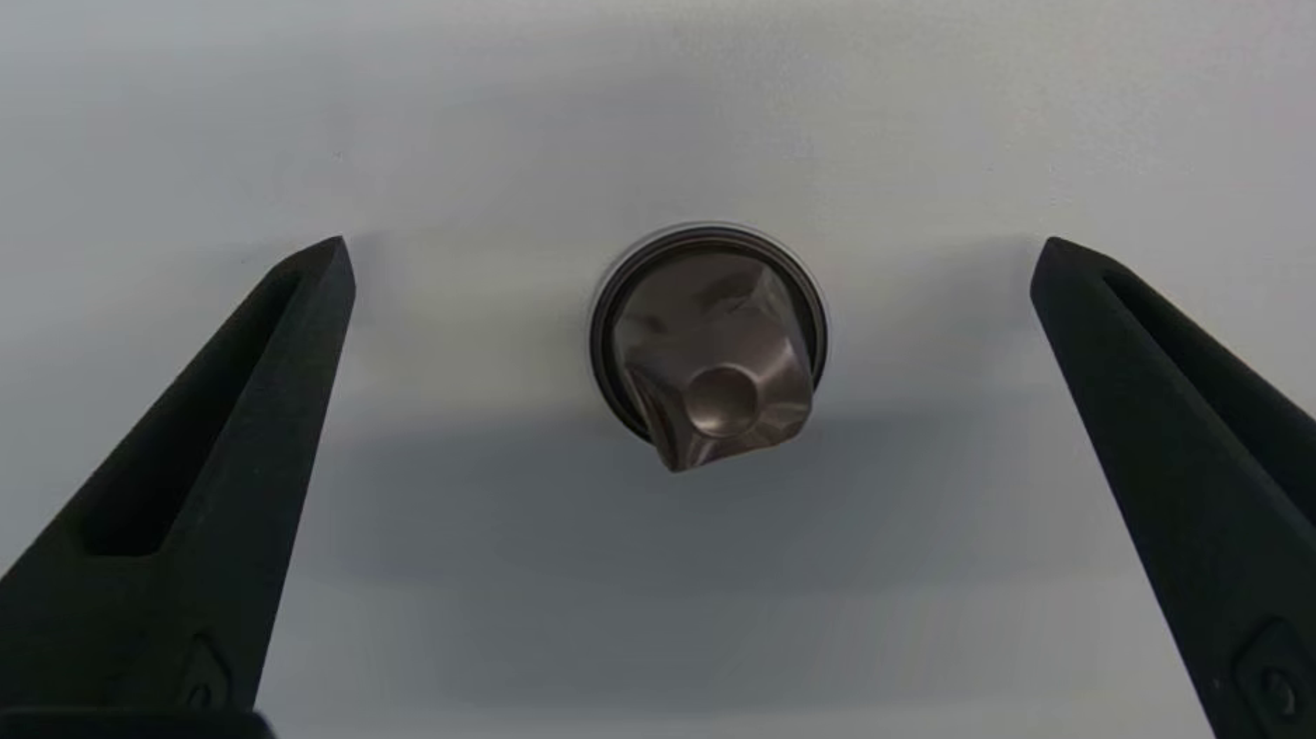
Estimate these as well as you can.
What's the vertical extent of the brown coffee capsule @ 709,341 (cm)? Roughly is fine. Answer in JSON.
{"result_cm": 3}
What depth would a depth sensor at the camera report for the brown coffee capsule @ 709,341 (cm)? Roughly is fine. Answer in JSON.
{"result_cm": 11}
